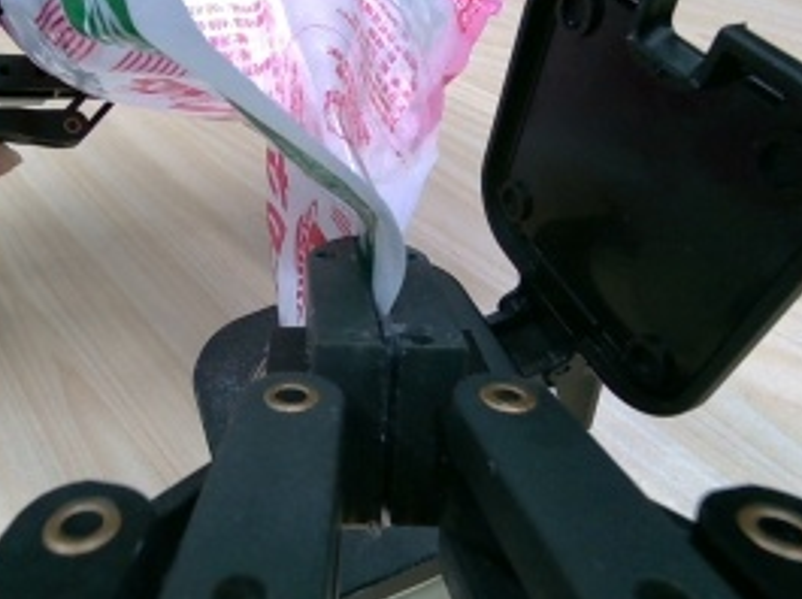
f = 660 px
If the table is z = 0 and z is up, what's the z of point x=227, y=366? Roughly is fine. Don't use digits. eighty-three millimetres
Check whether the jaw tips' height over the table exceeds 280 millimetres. no
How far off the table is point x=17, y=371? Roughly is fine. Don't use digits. zero millimetres
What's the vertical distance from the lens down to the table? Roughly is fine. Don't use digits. two hundred twenty-three millimetres
